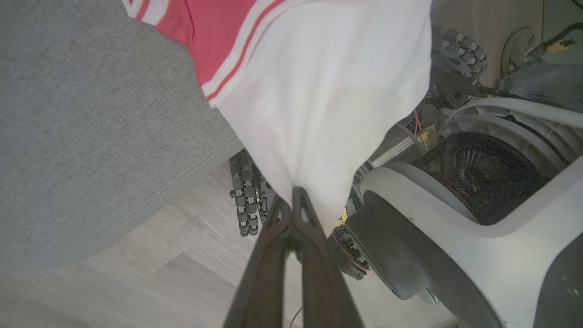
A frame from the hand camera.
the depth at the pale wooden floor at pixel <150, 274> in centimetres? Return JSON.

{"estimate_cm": 66.9}

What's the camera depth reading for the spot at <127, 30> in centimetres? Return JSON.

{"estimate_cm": 14.4}

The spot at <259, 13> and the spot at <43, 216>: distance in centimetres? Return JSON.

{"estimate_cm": 25.5}

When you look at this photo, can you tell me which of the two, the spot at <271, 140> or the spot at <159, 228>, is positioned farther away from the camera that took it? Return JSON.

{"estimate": "spot at <159, 228>"}

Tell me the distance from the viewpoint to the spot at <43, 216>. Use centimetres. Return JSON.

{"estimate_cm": 19.1}

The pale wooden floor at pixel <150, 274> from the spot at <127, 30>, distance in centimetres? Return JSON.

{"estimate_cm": 73.8}

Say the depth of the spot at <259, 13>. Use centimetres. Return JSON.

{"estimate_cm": 11.3}

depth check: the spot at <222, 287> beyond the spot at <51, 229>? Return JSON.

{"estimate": true}

